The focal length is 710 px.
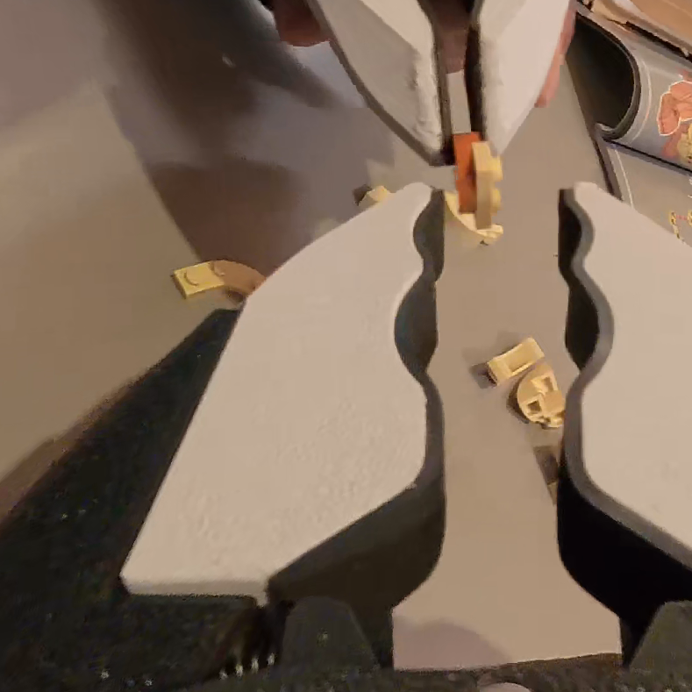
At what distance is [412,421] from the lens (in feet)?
0.264

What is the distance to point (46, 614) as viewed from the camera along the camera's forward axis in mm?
71

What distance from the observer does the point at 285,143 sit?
0.807 feet

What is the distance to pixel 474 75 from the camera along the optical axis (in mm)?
132

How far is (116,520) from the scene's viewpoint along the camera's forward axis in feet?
0.252

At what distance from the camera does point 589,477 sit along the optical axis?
71mm

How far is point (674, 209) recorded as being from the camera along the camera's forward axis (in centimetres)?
32.3
